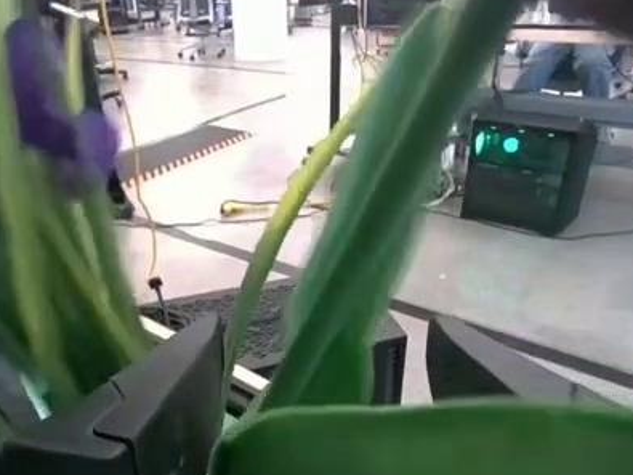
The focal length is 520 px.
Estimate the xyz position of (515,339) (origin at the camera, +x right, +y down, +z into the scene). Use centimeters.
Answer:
(66.0, 34.2, 176.5)

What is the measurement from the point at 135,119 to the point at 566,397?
3.825 m

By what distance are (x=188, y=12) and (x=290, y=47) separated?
41.58 inches

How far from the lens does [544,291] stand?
2.018 metres

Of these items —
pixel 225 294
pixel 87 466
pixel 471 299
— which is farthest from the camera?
pixel 471 299

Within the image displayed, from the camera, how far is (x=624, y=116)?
2.280 meters

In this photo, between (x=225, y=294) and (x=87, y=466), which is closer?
(x=87, y=466)

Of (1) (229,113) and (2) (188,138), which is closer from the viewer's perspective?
(2) (188,138)

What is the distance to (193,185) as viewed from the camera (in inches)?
107.39

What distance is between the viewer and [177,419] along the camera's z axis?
0.237 ft

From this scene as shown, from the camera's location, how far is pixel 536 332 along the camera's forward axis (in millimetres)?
1793

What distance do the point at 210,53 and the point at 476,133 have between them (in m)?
3.582

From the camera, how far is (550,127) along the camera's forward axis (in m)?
2.242

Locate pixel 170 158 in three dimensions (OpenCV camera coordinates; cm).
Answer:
(-88.6, -47.8, 307.4)

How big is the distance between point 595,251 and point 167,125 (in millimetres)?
2626

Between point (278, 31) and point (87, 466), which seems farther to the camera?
point (278, 31)

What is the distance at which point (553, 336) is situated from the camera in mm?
1778

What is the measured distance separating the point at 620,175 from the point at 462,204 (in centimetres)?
109.8

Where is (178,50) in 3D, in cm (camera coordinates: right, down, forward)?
(-136.7, -183.9, 503.3)

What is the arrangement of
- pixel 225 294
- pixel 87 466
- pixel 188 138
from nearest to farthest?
pixel 87 466, pixel 225 294, pixel 188 138

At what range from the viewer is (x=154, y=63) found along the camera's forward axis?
5064 millimetres

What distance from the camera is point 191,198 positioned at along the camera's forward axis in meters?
2.604

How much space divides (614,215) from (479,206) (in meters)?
0.648
